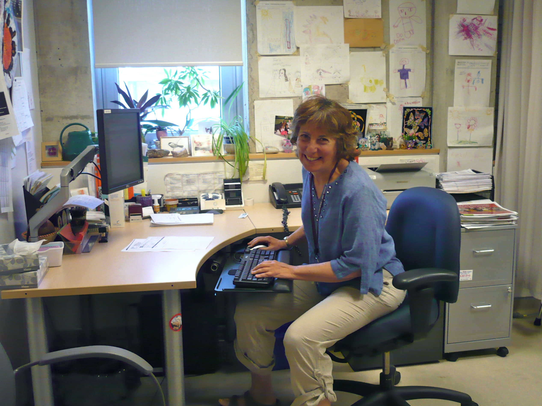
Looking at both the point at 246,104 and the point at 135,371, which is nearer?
the point at 135,371

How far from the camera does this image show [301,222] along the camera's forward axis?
2170mm

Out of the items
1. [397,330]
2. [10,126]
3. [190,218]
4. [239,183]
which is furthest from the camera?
[239,183]

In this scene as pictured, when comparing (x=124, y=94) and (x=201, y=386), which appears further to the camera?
(x=124, y=94)

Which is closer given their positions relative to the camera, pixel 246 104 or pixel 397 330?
pixel 397 330

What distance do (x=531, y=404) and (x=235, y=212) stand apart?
5.63 feet

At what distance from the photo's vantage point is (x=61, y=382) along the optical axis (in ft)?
5.93

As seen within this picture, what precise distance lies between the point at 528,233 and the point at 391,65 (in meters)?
1.38

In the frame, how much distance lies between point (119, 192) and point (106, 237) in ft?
1.15

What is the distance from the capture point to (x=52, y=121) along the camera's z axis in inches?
102

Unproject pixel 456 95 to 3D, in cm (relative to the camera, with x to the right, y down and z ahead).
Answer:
(122, -71, 283)

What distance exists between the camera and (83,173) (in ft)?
6.44

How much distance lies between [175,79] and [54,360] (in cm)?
229

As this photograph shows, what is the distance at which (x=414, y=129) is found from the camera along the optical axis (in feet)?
9.64

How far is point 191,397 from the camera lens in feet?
6.63

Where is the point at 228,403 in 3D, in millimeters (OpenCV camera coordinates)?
(-187, 892, 1906)

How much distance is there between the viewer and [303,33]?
2762 mm

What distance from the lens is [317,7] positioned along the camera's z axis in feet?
9.03

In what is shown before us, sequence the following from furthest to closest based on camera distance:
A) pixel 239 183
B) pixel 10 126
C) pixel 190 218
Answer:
pixel 239 183, pixel 190 218, pixel 10 126

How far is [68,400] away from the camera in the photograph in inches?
70.5

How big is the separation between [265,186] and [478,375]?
1603mm

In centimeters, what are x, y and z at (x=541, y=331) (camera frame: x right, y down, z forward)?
(162, 77, 257)

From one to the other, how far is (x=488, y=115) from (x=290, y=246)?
186 centimetres
